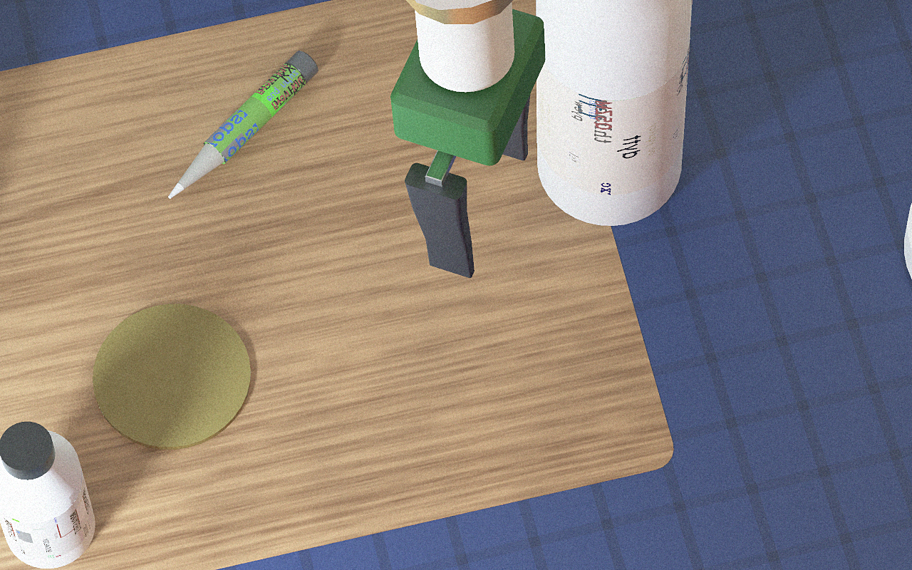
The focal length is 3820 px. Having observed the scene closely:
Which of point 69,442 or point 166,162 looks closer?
point 69,442

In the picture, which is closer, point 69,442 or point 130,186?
point 69,442

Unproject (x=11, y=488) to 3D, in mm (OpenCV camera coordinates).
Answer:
(-249, 114, 2137)

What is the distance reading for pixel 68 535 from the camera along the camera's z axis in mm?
2184

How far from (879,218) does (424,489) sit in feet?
1.067

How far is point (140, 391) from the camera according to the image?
2260mm

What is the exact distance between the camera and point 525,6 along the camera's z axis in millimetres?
2376

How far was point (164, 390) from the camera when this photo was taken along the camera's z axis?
2260 mm

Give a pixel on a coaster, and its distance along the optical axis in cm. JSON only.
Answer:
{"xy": [172, 376], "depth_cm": 226.4}

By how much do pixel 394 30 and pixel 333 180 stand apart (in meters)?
0.111

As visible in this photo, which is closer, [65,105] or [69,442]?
[69,442]

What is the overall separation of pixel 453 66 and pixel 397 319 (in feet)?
1.558

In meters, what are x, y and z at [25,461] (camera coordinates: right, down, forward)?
(-0.239, 0.098, 2.120)

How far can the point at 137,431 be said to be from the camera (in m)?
2.249

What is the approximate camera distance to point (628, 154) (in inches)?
87.66

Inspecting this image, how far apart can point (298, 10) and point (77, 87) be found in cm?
14.6

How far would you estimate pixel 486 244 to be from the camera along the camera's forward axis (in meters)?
2.303

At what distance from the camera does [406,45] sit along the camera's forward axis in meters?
2.365
